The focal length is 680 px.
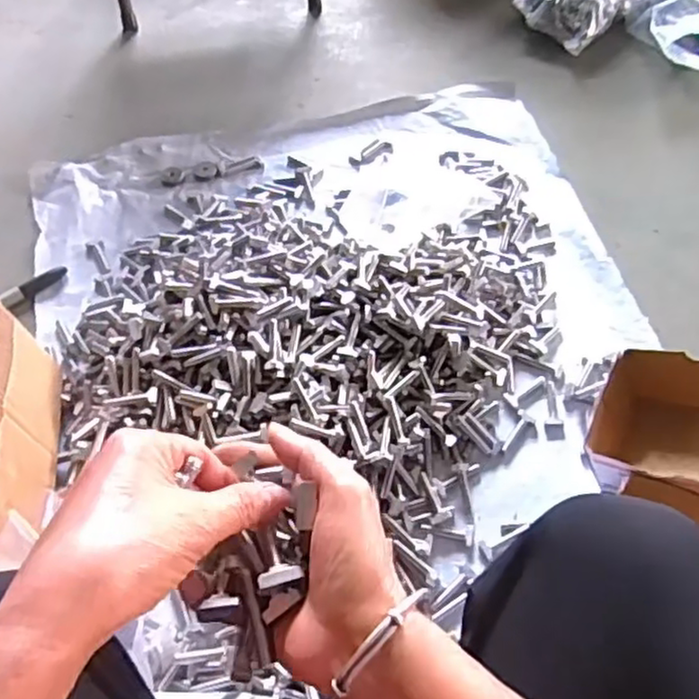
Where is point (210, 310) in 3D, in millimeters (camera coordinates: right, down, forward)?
(-147, -42, 736)

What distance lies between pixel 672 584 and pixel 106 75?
1.065 m

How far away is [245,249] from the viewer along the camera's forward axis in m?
0.798

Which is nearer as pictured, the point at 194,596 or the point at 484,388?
the point at 194,596

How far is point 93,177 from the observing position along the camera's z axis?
37.33 inches

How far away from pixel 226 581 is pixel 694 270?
29.49 inches

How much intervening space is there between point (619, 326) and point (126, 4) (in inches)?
36.38

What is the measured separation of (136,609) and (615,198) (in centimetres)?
85.7

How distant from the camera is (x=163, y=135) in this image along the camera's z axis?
38.71 inches

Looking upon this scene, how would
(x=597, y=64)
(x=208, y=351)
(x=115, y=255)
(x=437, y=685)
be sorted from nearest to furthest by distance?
(x=437, y=685) < (x=208, y=351) < (x=115, y=255) < (x=597, y=64)

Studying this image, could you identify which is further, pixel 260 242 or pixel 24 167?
pixel 24 167

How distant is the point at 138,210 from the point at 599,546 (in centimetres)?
76.3

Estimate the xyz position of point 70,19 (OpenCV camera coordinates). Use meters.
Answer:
(-0.460, -0.547, 1.141)

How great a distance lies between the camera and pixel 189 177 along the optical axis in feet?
3.103

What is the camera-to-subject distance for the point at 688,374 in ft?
2.216

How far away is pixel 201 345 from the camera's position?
28.73 inches

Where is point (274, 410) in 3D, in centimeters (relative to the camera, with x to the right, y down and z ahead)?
(-7.5, 6.2, 70.0)

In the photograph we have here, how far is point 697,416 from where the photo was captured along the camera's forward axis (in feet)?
2.209

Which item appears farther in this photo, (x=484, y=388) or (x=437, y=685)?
(x=484, y=388)

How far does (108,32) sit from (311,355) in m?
0.747

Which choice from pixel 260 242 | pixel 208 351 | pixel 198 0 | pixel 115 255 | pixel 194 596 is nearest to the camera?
pixel 194 596

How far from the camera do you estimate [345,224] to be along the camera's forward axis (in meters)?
0.862

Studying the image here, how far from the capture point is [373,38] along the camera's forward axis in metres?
1.099
